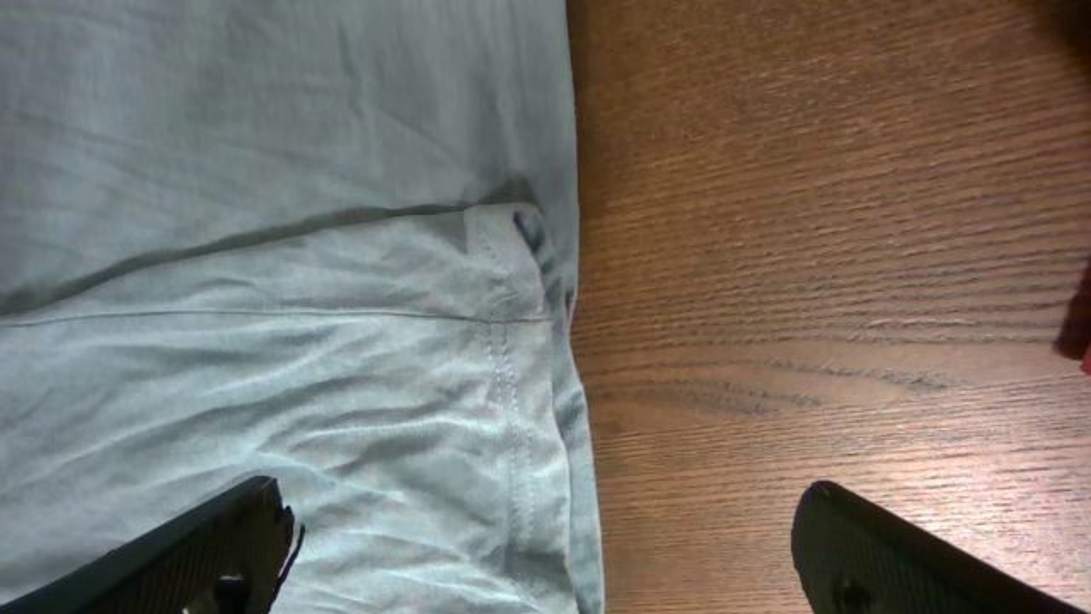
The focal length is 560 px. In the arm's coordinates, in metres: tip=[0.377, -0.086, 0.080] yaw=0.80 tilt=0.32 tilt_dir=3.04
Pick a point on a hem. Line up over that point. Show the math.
Hem: at (510, 376)
Going straight down, the gripper lands at: (595, 365)
Offset right in the picture: about -0.026 m
Offset up in the picture: about -0.003 m
Picture right, in the arm's axes = (cos(yaw), sin(yaw)) = (cos(0.80), sin(0.80)) = (0.697, 0.717)
Picture up, in the arm's axes = (-sin(yaw), cos(yaw)) = (-0.717, 0.697)
Move = offset right * picture right + offset up * picture up = -0.026 * (0.697, 0.717) + (-0.003) * (-0.717, 0.697) = (-0.016, -0.021) m
Target = tip + move = (0.377, -0.086) + (-0.016, -0.021) = (0.361, -0.107) m
Length of the move = sqrt((-0.016)^2 + (-0.021)^2) = 0.026 m
Lined up already (within 0.02 m)? 0.026 >= 0.02, so no
